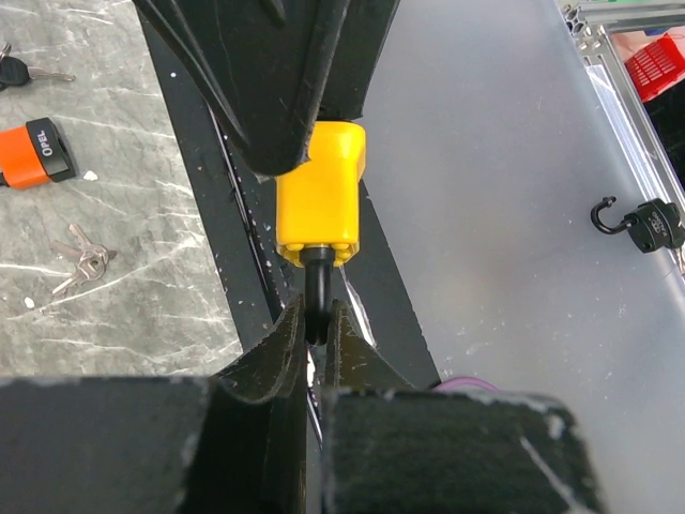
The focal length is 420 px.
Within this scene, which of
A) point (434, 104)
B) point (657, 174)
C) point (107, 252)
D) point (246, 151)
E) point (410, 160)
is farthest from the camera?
point (657, 174)

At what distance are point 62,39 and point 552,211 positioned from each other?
51.4 cm

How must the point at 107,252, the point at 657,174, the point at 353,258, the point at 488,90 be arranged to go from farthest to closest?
the point at 657,174
the point at 488,90
the point at 353,258
the point at 107,252

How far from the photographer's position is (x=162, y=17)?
0.265ft

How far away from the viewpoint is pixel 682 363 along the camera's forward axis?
0.49 m

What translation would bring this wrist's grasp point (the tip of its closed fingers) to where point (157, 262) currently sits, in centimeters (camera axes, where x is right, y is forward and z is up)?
(-14.1, 18.5, 1.5)

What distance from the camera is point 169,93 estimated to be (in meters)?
0.37

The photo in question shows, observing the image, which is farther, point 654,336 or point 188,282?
point 654,336

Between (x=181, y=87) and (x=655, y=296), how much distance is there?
579 mm

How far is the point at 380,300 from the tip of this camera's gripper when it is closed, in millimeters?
240

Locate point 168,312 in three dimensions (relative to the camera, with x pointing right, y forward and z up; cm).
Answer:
(-13.6, 32.9, -4.1)

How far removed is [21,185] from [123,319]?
0.402ft

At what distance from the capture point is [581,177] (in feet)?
1.67

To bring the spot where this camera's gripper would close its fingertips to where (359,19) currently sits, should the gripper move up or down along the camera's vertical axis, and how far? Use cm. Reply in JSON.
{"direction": "up", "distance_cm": 8.7}

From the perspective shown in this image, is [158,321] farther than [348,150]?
Yes

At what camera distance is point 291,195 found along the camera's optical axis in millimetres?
113

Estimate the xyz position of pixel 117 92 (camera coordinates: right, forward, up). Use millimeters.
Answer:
(-191, 354, 143)

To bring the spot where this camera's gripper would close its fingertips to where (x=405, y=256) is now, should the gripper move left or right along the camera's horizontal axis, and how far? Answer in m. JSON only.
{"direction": "right", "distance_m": 0.067}

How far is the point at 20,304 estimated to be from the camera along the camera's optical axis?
0.30 metres

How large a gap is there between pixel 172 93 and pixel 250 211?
0.422ft

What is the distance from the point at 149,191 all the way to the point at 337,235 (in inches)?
11.22

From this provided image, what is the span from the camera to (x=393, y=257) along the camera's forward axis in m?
0.40

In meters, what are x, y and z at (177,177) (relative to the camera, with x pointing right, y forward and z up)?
(-0.139, 0.355, 0.070)

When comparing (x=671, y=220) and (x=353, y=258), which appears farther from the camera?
(x=671, y=220)

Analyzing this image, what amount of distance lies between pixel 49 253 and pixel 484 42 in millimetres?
513

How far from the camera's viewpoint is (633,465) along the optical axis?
436mm

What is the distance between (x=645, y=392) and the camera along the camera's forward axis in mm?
464
